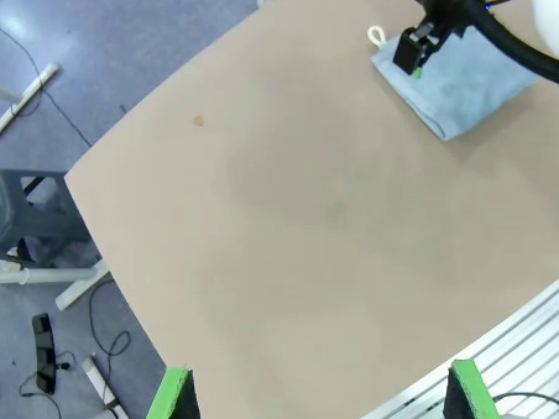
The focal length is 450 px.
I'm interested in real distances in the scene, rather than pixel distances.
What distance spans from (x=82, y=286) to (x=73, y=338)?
24.5 cm

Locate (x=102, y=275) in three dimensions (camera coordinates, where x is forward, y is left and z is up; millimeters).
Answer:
(1678, 708, -246)

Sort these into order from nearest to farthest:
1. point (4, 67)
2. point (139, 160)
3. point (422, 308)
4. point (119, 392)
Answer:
point (422, 308) < point (139, 160) < point (119, 392) < point (4, 67)

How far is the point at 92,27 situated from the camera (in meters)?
1.915

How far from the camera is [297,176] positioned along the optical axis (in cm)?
63.4

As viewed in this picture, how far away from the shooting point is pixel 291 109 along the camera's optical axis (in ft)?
2.130

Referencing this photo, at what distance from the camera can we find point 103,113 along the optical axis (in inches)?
71.56

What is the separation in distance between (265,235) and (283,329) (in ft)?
0.441

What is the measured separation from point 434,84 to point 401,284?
28.8cm

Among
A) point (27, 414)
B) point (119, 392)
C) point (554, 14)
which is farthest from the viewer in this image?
point (27, 414)

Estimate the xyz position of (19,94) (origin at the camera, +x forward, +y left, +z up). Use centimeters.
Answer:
(189.9, 127.7, 58.4)

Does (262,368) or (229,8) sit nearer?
(262,368)

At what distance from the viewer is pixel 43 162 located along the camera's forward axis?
1.879m

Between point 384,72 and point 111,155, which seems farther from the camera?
point 111,155

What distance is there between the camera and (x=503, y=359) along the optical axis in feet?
2.132

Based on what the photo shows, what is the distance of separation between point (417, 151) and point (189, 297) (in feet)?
1.277

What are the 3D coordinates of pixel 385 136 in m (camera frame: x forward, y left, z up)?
(0.609, -0.145, 0.103)

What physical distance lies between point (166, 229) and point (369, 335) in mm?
340

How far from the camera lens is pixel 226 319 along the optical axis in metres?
0.632

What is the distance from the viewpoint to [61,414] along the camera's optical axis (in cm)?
170.6

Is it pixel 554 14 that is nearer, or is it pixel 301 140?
pixel 554 14

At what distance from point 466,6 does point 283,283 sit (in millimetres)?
424

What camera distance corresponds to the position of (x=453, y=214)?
1.879 ft
